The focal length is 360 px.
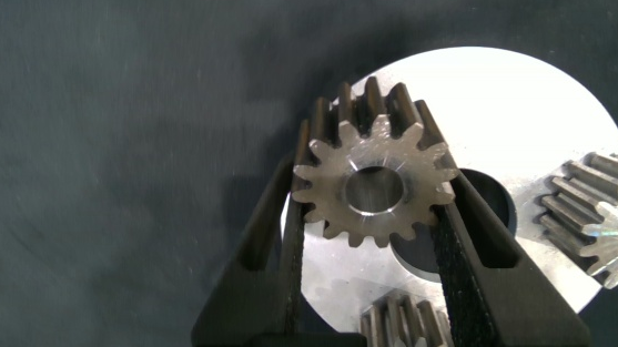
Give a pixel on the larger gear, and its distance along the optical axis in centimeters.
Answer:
[374,187], 10.3 centimeters

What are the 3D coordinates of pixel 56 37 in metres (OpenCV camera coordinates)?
(-0.096, -0.052, 0.142)

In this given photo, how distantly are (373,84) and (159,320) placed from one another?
154mm

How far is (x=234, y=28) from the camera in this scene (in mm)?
134

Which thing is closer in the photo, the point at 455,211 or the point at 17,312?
the point at 455,211

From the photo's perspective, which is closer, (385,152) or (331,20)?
(385,152)

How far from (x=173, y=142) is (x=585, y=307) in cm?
19.1

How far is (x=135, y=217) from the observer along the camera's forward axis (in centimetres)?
16.2

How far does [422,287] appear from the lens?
0.14m

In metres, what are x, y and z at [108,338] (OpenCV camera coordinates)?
(-0.101, 0.083, 0.185)

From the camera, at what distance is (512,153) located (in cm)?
12.4

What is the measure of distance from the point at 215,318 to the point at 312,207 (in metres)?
0.04

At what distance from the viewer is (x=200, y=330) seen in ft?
0.22

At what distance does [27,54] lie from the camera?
0.479 feet

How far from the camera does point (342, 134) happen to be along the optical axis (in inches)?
3.44

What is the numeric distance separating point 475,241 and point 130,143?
0.14m

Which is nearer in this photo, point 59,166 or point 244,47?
point 244,47

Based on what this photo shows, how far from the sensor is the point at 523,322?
0.207ft
